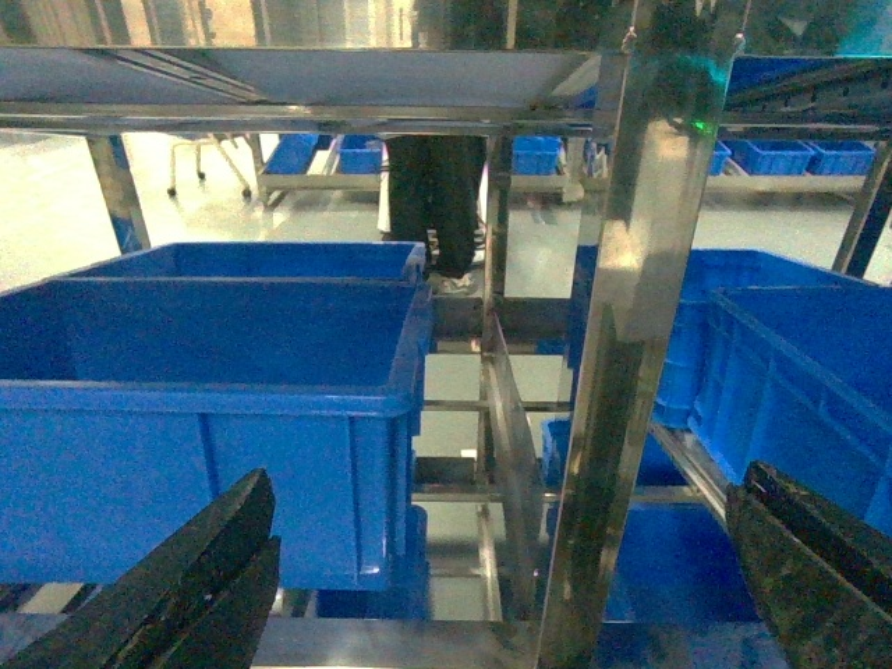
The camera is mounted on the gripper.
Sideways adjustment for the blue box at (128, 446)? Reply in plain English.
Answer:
230 millimetres to the left to line up with the blue box at (128, 446).
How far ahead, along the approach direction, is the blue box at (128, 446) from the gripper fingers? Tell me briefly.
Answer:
Still 219 millimetres.
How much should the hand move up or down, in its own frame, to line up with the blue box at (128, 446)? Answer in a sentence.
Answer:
In the gripper's frame, the vertical correction needed to align with the blue box at (128, 446) is 180 millimetres down.
